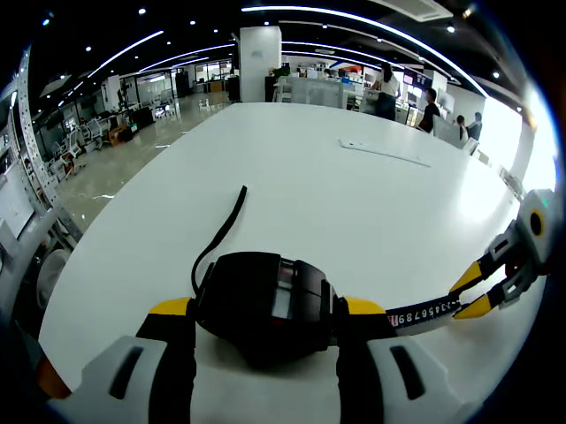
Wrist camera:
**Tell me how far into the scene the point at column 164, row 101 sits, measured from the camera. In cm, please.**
Roughly 421.9 cm

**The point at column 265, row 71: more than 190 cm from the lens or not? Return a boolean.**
True

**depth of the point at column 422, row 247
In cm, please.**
Roughly 19.5 cm

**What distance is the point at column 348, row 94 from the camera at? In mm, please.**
Roughly 2568 mm

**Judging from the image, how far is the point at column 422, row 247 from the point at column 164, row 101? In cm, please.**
Roughly 645.0 cm

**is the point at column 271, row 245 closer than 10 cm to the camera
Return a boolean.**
False

